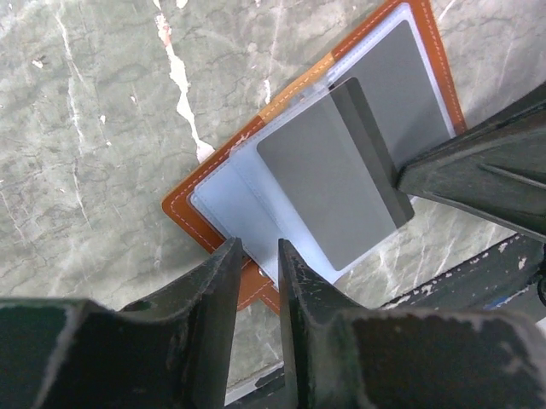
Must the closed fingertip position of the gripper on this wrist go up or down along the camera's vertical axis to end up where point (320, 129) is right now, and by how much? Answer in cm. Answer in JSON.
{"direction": "up", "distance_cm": 5.5}

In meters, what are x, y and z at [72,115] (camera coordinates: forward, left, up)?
(0.121, 0.073, 0.033)

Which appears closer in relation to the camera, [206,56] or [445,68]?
[206,56]

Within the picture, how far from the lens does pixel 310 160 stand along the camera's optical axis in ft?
0.525

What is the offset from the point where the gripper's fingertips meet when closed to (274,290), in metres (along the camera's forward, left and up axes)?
(0.032, 0.000, -0.027)

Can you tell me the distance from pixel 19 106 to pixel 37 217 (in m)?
0.041

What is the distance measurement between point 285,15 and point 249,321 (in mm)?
153

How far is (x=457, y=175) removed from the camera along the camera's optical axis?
157 millimetres

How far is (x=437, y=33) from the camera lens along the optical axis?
0.561 ft

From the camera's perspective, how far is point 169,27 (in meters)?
0.124

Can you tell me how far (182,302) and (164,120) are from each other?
81 mm

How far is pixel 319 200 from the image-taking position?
0.168 meters

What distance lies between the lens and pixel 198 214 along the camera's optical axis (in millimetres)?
149

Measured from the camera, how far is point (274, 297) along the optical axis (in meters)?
0.184

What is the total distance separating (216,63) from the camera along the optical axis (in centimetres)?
13.5

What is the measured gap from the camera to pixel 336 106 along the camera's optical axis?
158mm

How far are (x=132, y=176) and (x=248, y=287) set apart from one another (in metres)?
0.080

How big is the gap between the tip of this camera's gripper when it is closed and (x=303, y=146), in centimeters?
5.0

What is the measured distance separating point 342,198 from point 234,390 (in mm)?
131

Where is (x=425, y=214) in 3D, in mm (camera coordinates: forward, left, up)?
(217, -100, -5)

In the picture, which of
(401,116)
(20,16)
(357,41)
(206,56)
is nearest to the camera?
(20,16)

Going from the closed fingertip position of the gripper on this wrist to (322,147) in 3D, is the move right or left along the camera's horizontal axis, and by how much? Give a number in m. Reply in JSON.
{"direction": "right", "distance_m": 0.023}

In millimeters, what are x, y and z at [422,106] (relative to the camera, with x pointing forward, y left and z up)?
(180, -81, 54)

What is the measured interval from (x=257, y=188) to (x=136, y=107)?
0.196 ft

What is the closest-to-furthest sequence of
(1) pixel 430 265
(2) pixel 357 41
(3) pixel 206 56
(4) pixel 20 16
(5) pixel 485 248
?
1. (4) pixel 20 16
2. (3) pixel 206 56
3. (2) pixel 357 41
4. (1) pixel 430 265
5. (5) pixel 485 248

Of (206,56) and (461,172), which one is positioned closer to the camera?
(206,56)

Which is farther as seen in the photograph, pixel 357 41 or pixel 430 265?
pixel 430 265
